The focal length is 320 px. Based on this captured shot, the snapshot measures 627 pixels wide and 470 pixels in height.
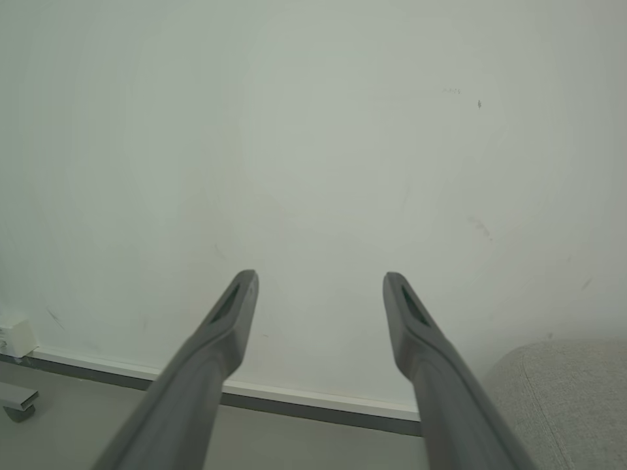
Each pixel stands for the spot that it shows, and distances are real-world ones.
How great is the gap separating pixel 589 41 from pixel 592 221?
224 mm

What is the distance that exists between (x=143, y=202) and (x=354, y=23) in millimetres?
449

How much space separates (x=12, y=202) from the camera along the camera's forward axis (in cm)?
66.8

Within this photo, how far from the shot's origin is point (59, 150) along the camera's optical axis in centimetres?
59.7

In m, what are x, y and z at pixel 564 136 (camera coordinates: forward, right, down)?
(0.398, 0.321, -0.127)

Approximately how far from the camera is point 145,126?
0.54 metres

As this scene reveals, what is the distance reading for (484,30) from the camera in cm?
38.8

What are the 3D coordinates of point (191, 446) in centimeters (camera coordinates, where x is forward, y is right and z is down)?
(6.0, -2.4, 4.2)

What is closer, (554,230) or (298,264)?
(554,230)

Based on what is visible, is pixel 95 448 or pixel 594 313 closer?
pixel 594 313

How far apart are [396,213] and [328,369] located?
0.33 meters

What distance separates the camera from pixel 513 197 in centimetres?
43.4

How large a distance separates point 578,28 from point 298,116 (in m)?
0.36

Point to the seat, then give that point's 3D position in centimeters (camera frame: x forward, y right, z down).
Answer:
(612, 397), at (25.6, 27.0, 14.6)

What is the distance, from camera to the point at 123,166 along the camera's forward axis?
574 mm

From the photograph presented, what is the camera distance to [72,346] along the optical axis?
0.77 meters

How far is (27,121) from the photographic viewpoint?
59.6cm

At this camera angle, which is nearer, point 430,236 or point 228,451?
point 430,236
